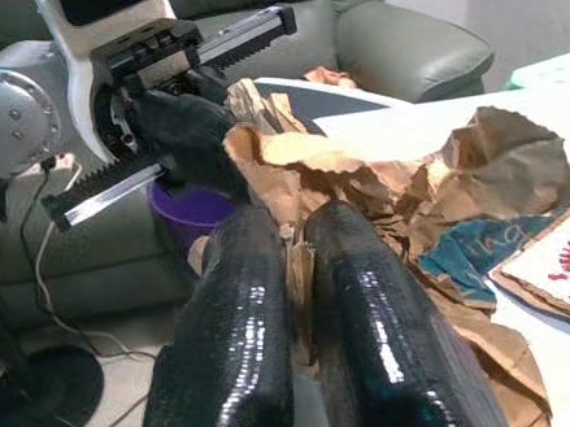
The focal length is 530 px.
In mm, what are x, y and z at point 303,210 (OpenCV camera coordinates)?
(3, -1, 99)

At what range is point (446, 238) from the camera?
0.351ft

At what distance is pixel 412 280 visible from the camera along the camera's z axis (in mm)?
72

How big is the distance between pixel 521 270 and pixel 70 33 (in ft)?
1.013

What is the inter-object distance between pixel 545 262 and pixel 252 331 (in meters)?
0.345

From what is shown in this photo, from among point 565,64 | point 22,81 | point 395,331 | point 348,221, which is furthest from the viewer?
point 565,64

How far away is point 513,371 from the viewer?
9.9 cm

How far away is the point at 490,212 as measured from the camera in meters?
0.104

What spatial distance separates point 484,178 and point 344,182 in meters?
0.027

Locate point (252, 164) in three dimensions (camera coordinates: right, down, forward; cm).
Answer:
(-0.6, -0.9, 10.0)

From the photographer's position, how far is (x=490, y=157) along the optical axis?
0.101m

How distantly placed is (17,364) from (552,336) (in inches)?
41.19

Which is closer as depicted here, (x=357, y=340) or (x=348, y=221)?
(x=357, y=340)

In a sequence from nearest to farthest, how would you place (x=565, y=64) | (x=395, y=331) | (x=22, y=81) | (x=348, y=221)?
(x=395, y=331) < (x=348, y=221) < (x=22, y=81) < (x=565, y=64)

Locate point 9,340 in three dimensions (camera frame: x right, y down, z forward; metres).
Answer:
(-0.550, 0.254, 1.030)

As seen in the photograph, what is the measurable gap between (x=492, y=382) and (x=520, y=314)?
0.846ft

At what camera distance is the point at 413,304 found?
67mm

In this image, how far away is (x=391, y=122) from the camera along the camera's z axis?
56.7 centimetres

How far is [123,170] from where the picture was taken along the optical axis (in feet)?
0.614

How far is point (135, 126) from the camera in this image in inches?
7.16

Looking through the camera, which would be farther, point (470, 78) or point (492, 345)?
point (470, 78)

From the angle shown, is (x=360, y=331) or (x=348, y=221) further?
(x=348, y=221)

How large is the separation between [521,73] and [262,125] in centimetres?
98.9
